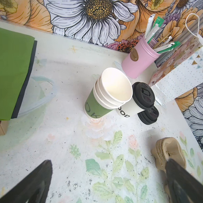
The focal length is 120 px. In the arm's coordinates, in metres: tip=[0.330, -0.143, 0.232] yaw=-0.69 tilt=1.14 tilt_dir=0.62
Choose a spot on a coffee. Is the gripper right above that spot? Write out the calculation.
Coffee: at (138, 102)
Going straight down, the gripper lands at: (57, 180)
Error right in the image ≈ 0.162 m
Error up in the image ≈ 0.174 m
Image right, in the arm's axes = (cos(yaw), sin(yaw)) = (cos(-0.69), sin(-0.69)) = (0.771, -0.637)
Image up, in the arm's axes = (-sin(yaw), cos(yaw)) = (0.637, 0.771)
Move = error right × image right + error up × image up = 0.162 × (0.771, -0.637) + 0.174 × (0.637, 0.771) = (0.236, 0.031) m
Target = tip + move = (0.330, -0.143) + (0.236, 0.031) = (0.566, -0.112) m
Distance to move = √(0.236² + 0.031²) = 0.238 m
Lined up (within 0.02 m)? 0.238 ≥ 0.02, so no
